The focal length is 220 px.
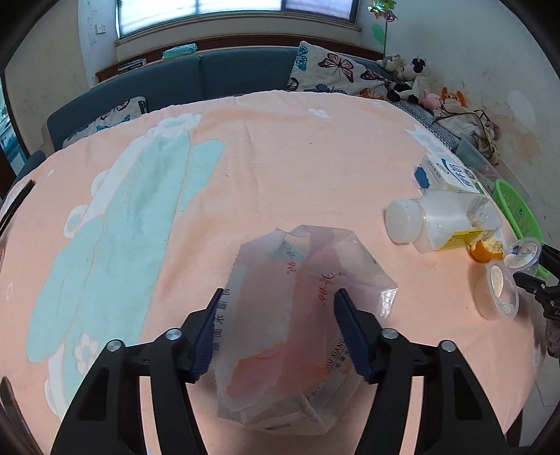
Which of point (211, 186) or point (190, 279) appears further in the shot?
point (211, 186)

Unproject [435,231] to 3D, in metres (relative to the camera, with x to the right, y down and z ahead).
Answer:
(0.142, -0.005, 0.157)

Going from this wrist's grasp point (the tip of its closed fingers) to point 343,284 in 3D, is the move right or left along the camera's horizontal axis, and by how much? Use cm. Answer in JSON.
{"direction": "right", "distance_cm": 3.3}

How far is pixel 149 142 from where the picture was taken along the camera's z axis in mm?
257

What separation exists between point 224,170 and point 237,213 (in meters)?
0.065

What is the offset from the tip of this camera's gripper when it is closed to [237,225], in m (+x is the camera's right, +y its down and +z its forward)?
(-0.036, -0.045, 0.052)

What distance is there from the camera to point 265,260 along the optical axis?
101 mm

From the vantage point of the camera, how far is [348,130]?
0.307 meters

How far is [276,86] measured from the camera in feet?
3.078

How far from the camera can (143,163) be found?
0.230 metres

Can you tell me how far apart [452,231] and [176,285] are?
0.794ft

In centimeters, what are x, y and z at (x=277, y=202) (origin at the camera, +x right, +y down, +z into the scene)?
(-0.2, -3.3, 20.0)

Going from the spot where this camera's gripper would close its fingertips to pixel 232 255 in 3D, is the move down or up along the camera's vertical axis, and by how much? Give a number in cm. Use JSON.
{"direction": "up", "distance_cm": 2.1}

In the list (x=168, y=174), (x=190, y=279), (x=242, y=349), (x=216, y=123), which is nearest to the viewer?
(x=242, y=349)

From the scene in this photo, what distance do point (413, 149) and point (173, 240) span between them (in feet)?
1.281

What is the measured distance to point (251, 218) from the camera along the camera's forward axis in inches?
7.41

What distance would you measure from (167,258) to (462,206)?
0.954 ft

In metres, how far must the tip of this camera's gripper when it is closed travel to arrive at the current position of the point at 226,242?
0.067

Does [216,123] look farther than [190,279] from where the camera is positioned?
Yes

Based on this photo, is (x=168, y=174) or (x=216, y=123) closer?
(x=168, y=174)

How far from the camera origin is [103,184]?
0.209 meters

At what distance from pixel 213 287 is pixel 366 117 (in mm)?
410

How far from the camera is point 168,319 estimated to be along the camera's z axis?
133 millimetres

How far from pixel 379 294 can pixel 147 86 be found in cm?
126.2

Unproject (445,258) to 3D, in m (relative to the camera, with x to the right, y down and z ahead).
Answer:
(0.175, 0.022, 0.177)

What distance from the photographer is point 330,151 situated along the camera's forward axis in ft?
0.852

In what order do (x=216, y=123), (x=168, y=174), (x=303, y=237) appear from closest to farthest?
(x=303, y=237), (x=168, y=174), (x=216, y=123)
